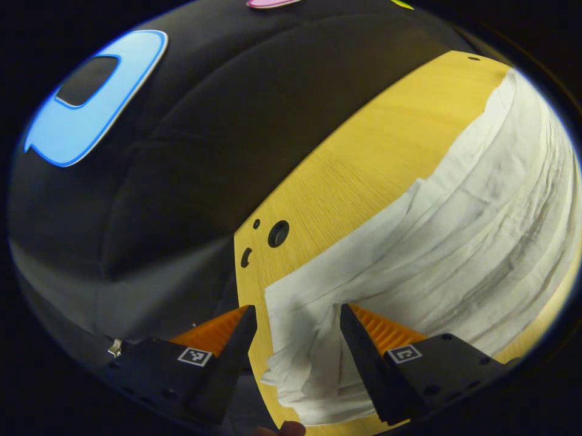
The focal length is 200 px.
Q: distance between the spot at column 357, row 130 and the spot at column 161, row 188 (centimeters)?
37.6 centimeters.
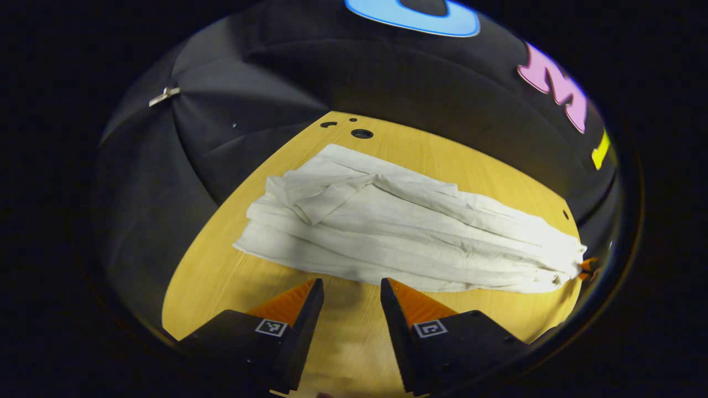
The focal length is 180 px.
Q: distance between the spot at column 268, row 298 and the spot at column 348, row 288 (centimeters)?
9.1 centimeters.
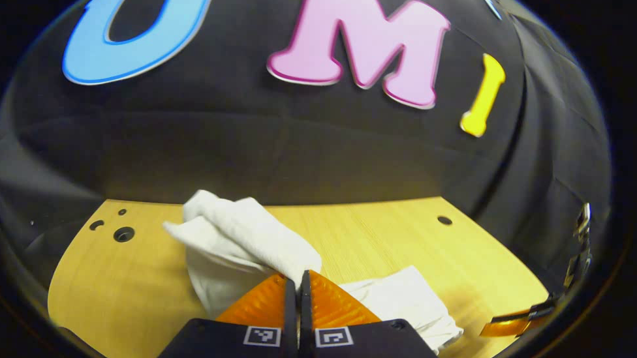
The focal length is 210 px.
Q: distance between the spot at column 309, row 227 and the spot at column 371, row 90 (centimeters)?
34.4 centimeters.
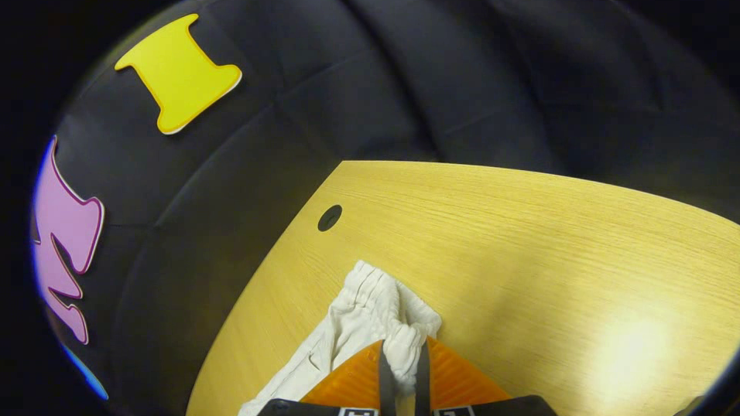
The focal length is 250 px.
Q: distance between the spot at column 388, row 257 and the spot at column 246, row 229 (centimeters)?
30.4 centimeters.
